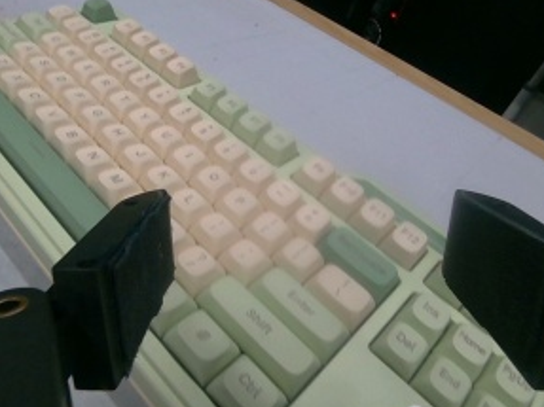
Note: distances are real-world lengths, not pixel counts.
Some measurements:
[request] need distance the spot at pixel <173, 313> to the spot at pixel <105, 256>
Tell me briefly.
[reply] 8.5 centimetres
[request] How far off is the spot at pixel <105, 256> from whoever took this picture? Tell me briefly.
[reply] 6.8 centimetres, roughly.
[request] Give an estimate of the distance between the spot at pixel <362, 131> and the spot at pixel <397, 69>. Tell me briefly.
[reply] Roughly 20.5 centimetres in a straight line.
